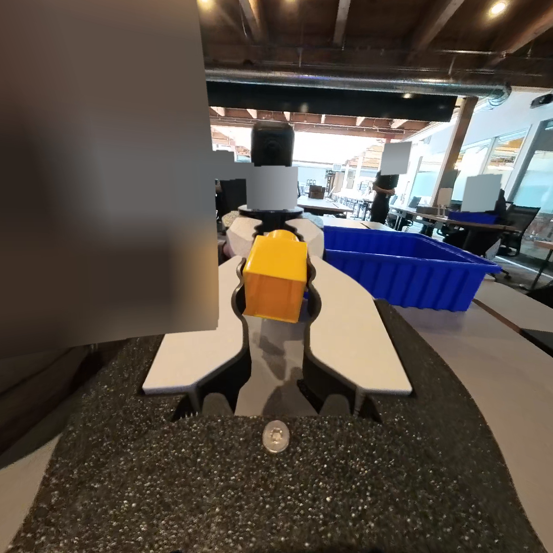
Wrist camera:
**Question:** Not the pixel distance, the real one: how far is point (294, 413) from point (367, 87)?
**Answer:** 5274 mm

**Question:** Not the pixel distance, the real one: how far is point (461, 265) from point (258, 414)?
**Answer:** 412 mm

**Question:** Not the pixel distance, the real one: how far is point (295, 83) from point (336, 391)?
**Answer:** 5281 mm

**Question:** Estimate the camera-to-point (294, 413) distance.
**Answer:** 220 mm

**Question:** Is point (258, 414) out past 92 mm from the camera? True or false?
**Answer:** true

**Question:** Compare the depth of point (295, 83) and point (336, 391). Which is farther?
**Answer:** point (295, 83)

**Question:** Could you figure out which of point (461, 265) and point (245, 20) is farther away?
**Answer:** point (245, 20)

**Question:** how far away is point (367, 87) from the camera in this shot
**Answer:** 3972 mm

